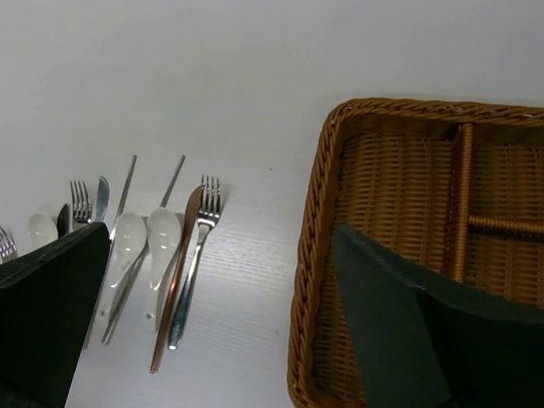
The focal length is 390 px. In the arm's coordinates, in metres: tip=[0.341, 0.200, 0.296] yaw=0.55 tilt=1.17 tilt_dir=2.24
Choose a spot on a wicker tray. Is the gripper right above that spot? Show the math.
Wicker tray: at (440, 180)
Spot straight below the gripper: (294, 270)
Offset right in the image ~ 0.141 m
Offset up in the image ~ 0.088 m
Image right, in the arm's axes = (cos(yaw), sin(yaw)) = (cos(0.55), sin(0.55)) = (0.853, 0.523)
Image up, in the arm's axes = (-sin(yaw), cos(yaw)) = (-0.523, 0.853)
Move = offset right * image right + offset up * image up = 0.141 * (0.853, 0.523) + 0.088 * (-0.523, 0.853) = (0.074, 0.149) m
New position = tip + move = (0.341, 0.200) + (0.074, 0.149) = (0.415, 0.349) m
Length of the move = sqrt(0.074**2 + 0.149**2) = 0.166 m
Lined up (within 0.02 m)? 0.166 >= 0.02, so no
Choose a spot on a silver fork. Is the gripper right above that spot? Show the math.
Silver fork: at (81, 205)
Spot straight below the gripper: (294, 270)
Offset right in the image ~ -0.268 m
Offset up in the image ~ 0.086 m
Image right, in the arm's axes = (cos(yaw), sin(yaw)) = (cos(0.55), sin(0.55)) = (0.853, 0.523)
Image up, in the arm's axes = (-sin(yaw), cos(yaw)) = (-0.523, 0.853)
Move = offset right * image right + offset up * image up = -0.268 * (0.853, 0.523) + 0.086 * (-0.523, 0.853) = (-0.274, -0.067) m
New position = tip + move = (0.341, 0.200) + (-0.274, -0.067) = (0.067, 0.133) m
Length of the move = sqrt((-0.274)**2 + (-0.067)**2) = 0.282 m
Lined up (within 0.02 m)? 0.282 >= 0.02, so no
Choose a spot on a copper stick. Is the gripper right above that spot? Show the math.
Copper stick: at (195, 200)
Spot straight below the gripper: (294, 270)
Offset right in the image ~ -0.118 m
Offset up in the image ~ 0.085 m
Image right, in the arm's axes = (cos(yaw), sin(yaw)) = (cos(0.55), sin(0.55)) = (0.853, 0.523)
Image up, in the arm's axes = (-sin(yaw), cos(yaw)) = (-0.523, 0.853)
Move = offset right * image right + offset up * image up = -0.118 * (0.853, 0.523) + 0.085 * (-0.523, 0.853) = (-0.145, 0.011) m
New position = tip + move = (0.341, 0.200) + (-0.145, 0.011) = (0.196, 0.211) m
Length of the move = sqrt((-0.145)**2 + 0.011**2) = 0.145 m
Lined up (within 0.02 m)? 0.145 >= 0.02, so no
